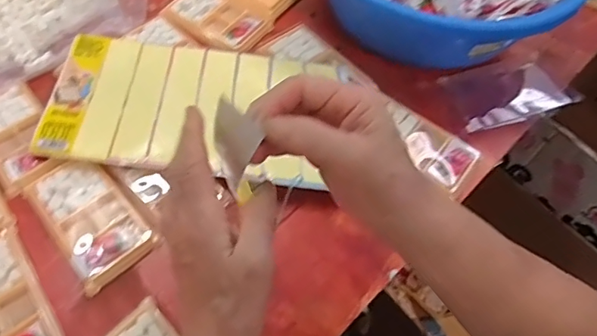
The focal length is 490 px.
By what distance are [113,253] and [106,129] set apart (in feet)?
0.443

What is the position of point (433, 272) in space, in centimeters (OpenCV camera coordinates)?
(8.2, 6.4, 33.9)

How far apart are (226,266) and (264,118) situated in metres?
0.088

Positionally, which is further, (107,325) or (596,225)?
(596,225)

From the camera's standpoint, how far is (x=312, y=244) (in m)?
0.501

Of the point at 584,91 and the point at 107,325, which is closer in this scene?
the point at 107,325

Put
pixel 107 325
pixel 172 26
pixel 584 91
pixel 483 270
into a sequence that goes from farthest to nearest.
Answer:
pixel 584 91 > pixel 172 26 > pixel 107 325 > pixel 483 270

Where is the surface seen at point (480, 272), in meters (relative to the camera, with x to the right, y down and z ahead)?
(0.108, 0.062, 0.333)

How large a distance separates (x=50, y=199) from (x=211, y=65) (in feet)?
0.784

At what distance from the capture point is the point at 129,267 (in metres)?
0.457

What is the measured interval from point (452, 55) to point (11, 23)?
55.2 centimetres

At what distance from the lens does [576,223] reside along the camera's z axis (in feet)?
2.764

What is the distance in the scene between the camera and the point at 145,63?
1.817 feet

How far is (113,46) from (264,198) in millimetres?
358

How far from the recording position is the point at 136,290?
1.468ft

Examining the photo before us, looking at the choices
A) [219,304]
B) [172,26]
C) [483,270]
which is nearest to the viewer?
[219,304]

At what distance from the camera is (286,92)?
0.958 feet

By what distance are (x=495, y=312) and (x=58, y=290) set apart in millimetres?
357

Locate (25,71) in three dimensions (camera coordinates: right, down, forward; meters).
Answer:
(-0.336, -0.117, 0.545)

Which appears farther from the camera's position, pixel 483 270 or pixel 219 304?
pixel 483 270

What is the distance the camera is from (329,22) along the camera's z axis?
25.79 inches

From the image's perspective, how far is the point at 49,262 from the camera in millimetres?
451

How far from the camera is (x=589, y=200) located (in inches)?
31.72
